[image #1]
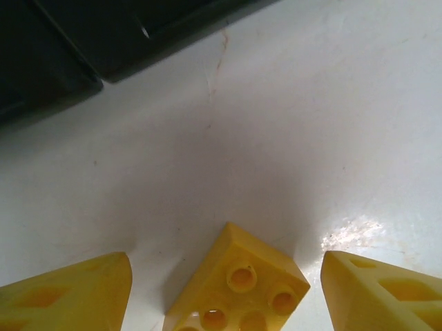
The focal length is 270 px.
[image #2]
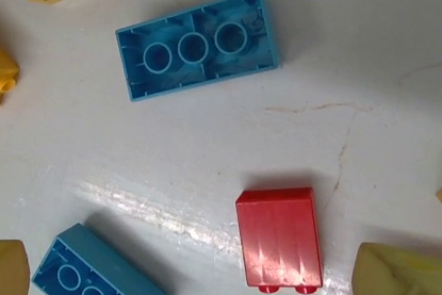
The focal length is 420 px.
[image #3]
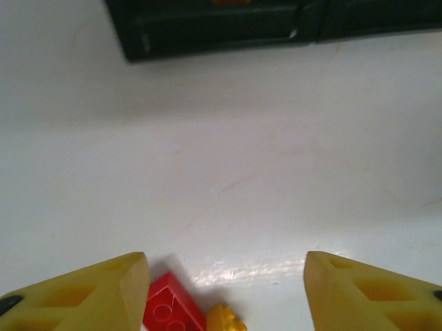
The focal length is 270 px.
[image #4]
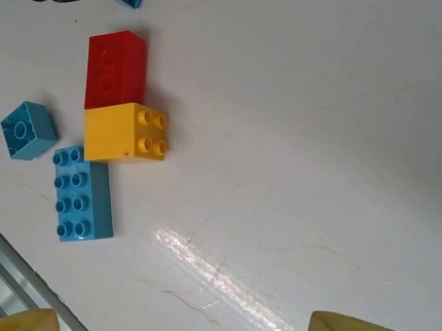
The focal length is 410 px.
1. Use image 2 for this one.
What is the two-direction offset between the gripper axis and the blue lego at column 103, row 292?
Left: 0.041 m, then down: 0.092 m
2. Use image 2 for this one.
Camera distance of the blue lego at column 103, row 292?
0.197 m
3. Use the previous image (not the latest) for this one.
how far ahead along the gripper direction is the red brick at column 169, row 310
0.057 m
